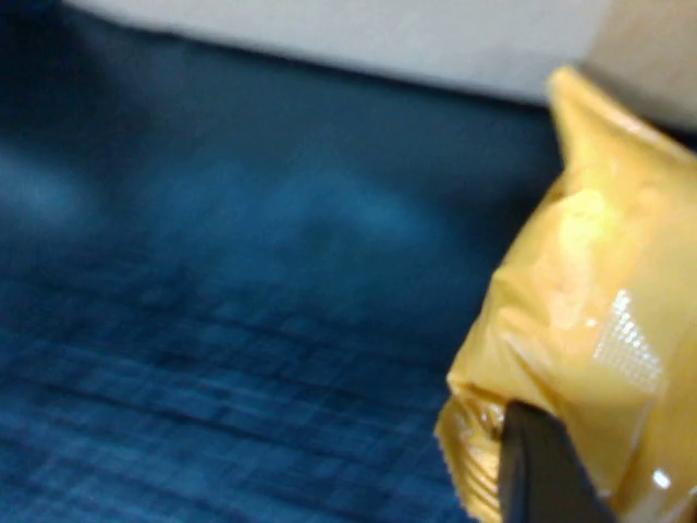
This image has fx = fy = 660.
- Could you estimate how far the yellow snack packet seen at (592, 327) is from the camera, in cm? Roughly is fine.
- About 12 cm.
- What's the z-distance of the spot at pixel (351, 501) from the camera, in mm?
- About 145 mm.
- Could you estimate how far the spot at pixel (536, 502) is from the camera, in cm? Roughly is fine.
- About 8 cm.
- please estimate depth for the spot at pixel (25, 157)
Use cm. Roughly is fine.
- About 17 cm.
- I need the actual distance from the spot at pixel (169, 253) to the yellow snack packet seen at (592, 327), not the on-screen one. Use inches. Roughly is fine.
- About 4 in.
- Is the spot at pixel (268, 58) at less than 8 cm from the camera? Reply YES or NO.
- NO.
